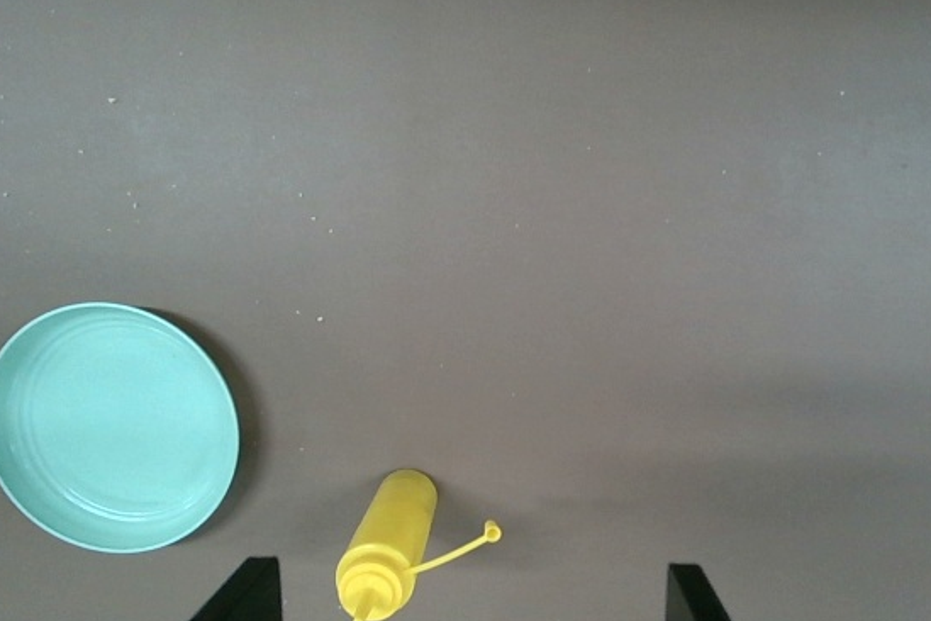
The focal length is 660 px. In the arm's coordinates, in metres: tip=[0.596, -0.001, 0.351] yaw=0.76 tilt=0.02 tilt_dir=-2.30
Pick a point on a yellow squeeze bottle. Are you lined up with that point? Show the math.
Yellow squeeze bottle: at (377, 570)
Going straight down, the gripper lands at: (513, 359)
Offset right in the picture: about -0.077 m
Offset up in the picture: about -0.100 m
Picture right, in the arm's axes = (cos(yaw), sin(yaw)) = (cos(0.76), sin(0.76)) = (0.725, 0.689)
Picture up, in the arm's axes = (-sin(yaw), cos(yaw)) = (-0.689, 0.725)
Move = offset right * picture right + offset up * picture up = -0.077 * (0.725, 0.689) + (-0.100) * (-0.689, 0.725) = (0.013, -0.126) m
Goal = tip + move = (0.596, -0.001) + (0.013, -0.126) = (0.609, -0.127) m
Length of the move = sqrt(0.013^2 + (-0.126)^2) = 0.127 m
Lined up (within 0.02 m)? 0.127 >= 0.02, so no
